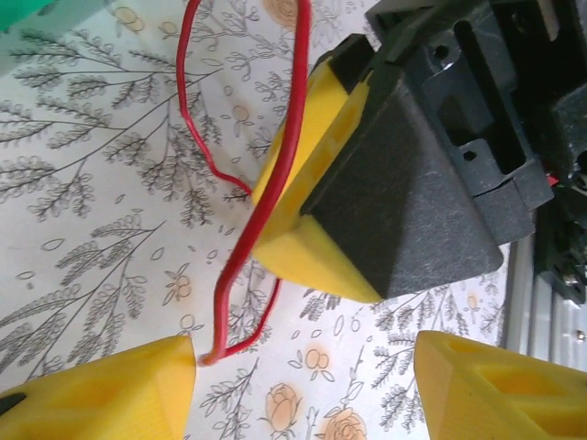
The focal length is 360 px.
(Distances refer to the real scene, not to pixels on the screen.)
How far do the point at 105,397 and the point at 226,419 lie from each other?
3.29 inches

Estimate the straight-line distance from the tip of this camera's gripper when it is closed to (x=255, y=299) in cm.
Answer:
7.5

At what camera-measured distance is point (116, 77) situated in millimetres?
159

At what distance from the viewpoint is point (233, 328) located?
0.514 ft

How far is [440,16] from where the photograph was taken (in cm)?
7.7

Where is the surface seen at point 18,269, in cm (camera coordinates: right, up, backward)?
(-9.6, -1.7, -12.3)

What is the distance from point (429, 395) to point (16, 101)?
0.565 feet

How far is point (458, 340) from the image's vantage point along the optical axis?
0.08 meters

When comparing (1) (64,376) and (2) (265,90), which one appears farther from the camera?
(2) (265,90)

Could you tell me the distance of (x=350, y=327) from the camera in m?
0.19

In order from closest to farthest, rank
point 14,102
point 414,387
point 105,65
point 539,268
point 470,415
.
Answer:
point 470,415, point 14,102, point 105,65, point 414,387, point 539,268

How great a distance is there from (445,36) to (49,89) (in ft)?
0.49

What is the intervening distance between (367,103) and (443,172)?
0.02m

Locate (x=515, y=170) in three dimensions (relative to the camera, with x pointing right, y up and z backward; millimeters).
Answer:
(56, 13, -90)

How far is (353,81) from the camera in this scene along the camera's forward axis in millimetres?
134

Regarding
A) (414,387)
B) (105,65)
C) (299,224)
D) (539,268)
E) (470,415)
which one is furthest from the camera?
(539,268)

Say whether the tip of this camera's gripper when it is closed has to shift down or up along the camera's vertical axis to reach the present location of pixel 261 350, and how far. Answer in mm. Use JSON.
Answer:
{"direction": "down", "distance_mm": 24}

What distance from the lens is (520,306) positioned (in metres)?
0.28

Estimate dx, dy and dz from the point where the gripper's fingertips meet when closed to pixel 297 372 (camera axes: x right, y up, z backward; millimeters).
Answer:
(-1, -37, -73)

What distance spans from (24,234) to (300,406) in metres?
0.13

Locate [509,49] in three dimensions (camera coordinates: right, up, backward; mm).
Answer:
(47, 38, -78)

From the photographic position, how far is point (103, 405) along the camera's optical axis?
0.06m

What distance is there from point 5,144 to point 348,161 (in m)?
0.13

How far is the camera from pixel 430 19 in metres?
0.08

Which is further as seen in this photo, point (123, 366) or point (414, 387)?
point (414, 387)

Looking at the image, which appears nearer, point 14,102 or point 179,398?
point 179,398

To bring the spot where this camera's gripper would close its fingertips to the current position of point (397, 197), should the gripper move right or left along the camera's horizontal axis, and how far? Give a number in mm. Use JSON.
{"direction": "right", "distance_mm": 22}
